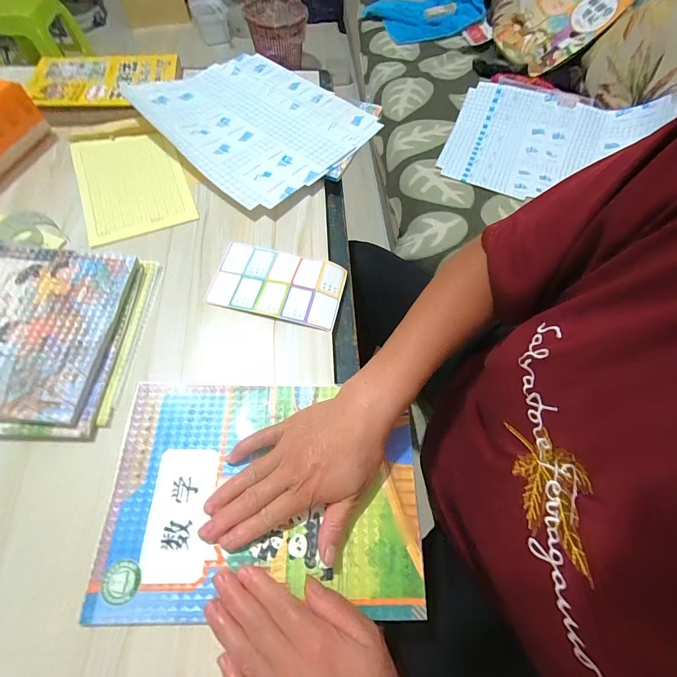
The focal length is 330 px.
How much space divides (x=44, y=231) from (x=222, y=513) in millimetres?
397

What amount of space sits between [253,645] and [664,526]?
257mm

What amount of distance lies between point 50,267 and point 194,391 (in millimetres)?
217

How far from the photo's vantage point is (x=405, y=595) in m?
0.26

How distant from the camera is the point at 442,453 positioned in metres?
0.36

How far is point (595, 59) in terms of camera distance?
77.8 cm

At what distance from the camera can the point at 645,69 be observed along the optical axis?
684 mm

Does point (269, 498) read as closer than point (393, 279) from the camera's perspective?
Yes

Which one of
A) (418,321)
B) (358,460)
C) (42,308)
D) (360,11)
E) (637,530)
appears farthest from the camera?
(360,11)

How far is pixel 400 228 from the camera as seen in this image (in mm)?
732

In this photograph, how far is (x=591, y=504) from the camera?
181 millimetres

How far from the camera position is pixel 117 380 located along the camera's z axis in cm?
32.6

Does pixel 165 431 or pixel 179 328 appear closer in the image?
pixel 165 431

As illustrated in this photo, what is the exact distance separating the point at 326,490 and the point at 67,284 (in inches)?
13.39

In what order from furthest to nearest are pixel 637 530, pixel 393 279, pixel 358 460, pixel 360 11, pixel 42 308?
1. pixel 360 11
2. pixel 393 279
3. pixel 42 308
4. pixel 358 460
5. pixel 637 530

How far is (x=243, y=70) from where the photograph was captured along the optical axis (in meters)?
0.55

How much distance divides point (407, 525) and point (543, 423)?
0.14 metres

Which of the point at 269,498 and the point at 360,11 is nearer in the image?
the point at 269,498

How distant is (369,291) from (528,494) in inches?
15.42

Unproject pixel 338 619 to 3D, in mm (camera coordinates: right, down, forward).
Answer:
(0, 200, 236)

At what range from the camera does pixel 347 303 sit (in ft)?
1.28

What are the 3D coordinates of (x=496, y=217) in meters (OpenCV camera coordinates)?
(0.312, -0.240, 0.653)

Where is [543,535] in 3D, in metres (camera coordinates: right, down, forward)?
(0.124, 0.119, 0.199)
